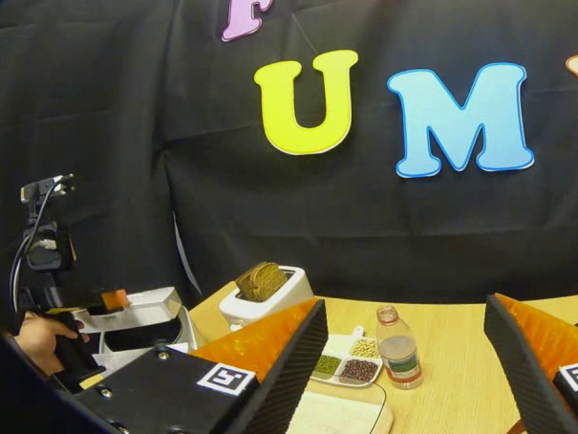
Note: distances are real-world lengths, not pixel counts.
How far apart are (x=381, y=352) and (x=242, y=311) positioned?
289mm

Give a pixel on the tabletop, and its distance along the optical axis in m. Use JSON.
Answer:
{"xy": [460, 397], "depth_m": 0.406}

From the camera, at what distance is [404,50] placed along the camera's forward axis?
2.256 ft

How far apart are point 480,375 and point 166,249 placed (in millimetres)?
1112

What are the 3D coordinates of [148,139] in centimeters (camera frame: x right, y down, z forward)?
(-55.2, -28.6, 104.6)

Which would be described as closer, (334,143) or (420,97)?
(420,97)

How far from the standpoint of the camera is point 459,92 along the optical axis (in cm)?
64.0

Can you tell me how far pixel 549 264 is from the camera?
605 mm

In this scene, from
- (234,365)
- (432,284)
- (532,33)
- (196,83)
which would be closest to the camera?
(234,365)

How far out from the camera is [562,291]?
0.597 m

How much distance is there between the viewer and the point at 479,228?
0.699 meters

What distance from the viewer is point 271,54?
0.854 m

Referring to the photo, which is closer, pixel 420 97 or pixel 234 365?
pixel 234 365

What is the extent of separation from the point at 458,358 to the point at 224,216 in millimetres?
862

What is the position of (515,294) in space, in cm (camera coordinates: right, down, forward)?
(60.2, 28.2, 68.0)

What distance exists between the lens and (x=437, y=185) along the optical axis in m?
0.735

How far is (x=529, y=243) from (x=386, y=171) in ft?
1.502

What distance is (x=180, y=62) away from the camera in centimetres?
95.4
